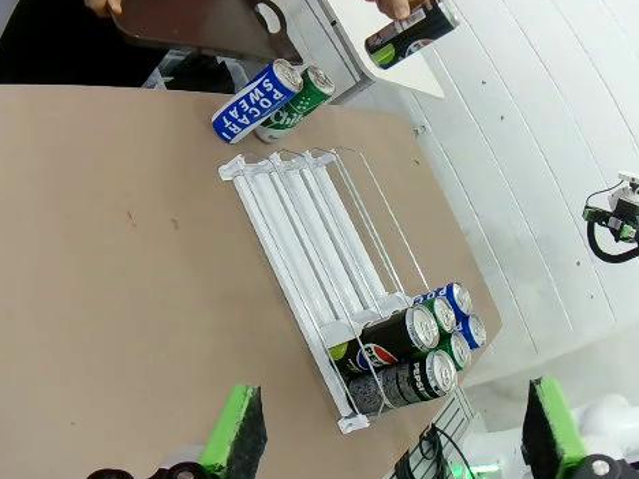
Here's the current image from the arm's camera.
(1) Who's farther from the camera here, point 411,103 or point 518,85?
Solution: point 411,103
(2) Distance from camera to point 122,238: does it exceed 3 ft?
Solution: nope
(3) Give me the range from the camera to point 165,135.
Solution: 1.9 ft
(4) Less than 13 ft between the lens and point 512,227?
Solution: yep
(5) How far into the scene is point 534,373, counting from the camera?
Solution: 6.7 ft
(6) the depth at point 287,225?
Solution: 2.2 ft
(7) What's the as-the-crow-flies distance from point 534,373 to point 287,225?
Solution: 5.9 ft
